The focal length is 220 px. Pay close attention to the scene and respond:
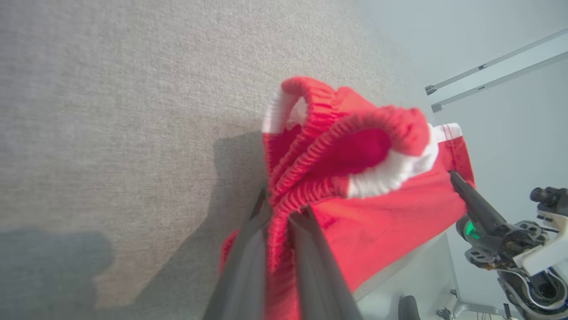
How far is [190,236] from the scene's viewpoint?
0.116 m

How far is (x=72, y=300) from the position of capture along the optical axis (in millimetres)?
82

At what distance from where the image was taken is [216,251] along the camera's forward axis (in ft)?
0.409

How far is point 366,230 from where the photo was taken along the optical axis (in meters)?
0.172

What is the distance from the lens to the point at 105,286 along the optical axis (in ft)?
0.296

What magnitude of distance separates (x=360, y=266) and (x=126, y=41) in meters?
0.209

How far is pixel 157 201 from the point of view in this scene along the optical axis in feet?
0.350

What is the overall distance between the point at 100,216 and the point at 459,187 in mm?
342

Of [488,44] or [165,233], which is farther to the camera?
[488,44]

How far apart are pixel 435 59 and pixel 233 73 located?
4.347 ft

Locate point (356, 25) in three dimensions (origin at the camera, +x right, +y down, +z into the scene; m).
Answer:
(0.116, -0.232, 0.343)

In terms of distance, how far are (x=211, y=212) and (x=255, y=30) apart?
145 mm

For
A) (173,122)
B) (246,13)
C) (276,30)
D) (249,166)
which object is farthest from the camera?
(276,30)

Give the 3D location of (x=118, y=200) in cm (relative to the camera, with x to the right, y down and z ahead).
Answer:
(-7.4, 1.4, 9.6)

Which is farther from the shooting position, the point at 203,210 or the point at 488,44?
the point at 488,44

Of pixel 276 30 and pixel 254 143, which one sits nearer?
pixel 254 143

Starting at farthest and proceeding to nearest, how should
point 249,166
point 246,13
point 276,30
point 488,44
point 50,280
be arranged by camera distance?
1. point 488,44
2. point 276,30
3. point 246,13
4. point 249,166
5. point 50,280

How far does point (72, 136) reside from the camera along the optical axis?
0.289ft

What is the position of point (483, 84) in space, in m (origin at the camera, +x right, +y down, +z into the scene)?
(0.958, -0.414, 1.004)

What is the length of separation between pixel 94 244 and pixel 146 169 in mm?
38

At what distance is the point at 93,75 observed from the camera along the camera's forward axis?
0.096m

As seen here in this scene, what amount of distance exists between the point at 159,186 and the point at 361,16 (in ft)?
1.463

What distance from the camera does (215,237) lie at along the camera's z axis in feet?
0.410
